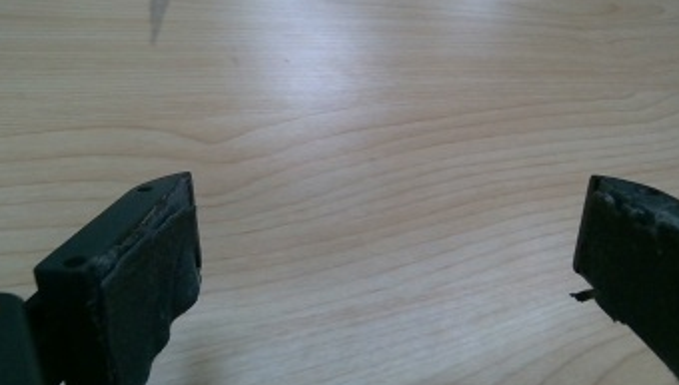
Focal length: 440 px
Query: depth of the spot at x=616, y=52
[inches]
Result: ~10.1 in
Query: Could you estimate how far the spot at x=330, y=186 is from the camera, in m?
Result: ~0.155 m
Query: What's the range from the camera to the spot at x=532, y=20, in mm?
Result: ~267 mm
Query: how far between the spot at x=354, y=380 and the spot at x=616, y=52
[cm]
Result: ~25.5 cm
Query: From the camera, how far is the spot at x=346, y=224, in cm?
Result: ~14.6 cm
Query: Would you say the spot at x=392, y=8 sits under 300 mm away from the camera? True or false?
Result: true
